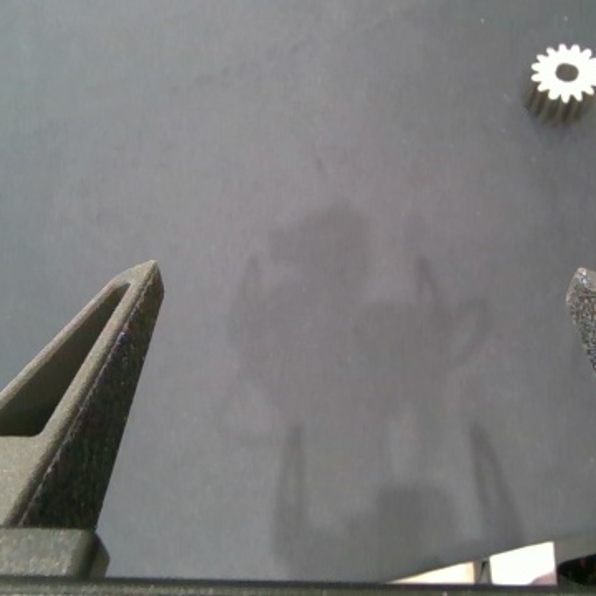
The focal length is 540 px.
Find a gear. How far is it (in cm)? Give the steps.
Pixel: (565, 68)
Edge pixels: (560, 120), (570, 48)
Apparent size = sqrt((570 - 560)**2 + (120 - 48)**2) = 73 px
True size ~ 4.4 cm
Distance = focal length * true size / apparent size = 540 * 4.4 / 73 = 32.5 cm
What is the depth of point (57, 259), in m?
0.364
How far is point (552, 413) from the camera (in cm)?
30.0
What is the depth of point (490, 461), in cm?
29.6
